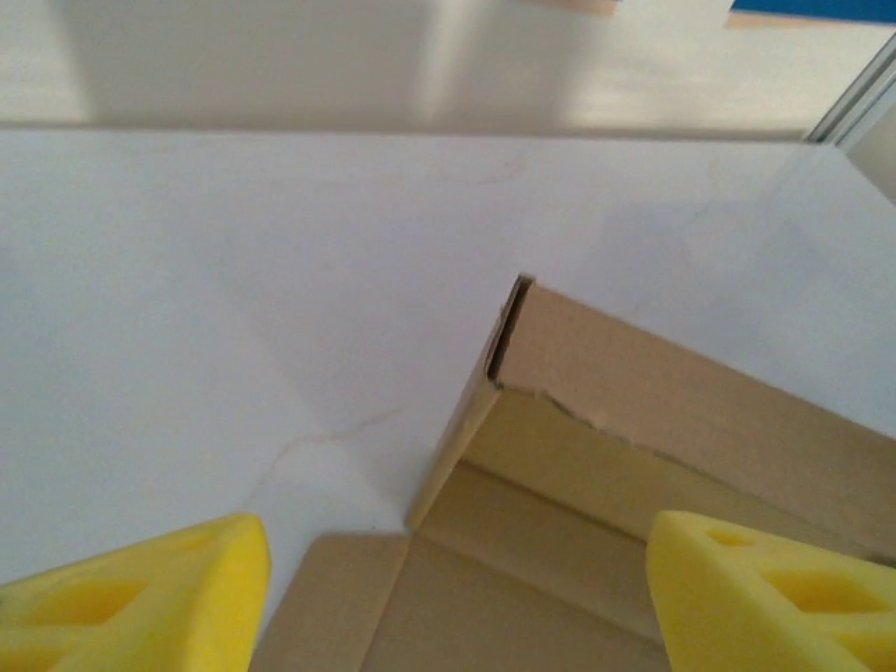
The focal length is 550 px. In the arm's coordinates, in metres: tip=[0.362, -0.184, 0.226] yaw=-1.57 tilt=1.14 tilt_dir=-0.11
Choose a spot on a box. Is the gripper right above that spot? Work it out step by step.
Box: pixel (518, 524)
Going straight down, the gripper lands: below the picture
Gap right in the picture ≈ 0.085 m
Gap up in the picture ≈ 0.080 m
Picture right, in the arm's axes = (cos(yaw), sin(yaw)) = (cos(-1.57), sin(-1.57)) = (0.001, -1.000)
Picture up, in the arm's axes = (-sin(yaw), cos(yaw)) = (1.000, 0.001)
Move = gap right × picture right + gap up × picture up = 0.085 × (0.001, -1.000) + 0.080 × (1.000, 0.001) = (0.080, -0.085) m
New position = tip + move = (0.362, -0.184) + (0.080, -0.085) = (0.442, -0.269) m
Distance to move = √(0.080² + (-0.085)²) = 0.117 m
Lined up (within 0.02 m)? 0.117 ≥ 0.02, so no
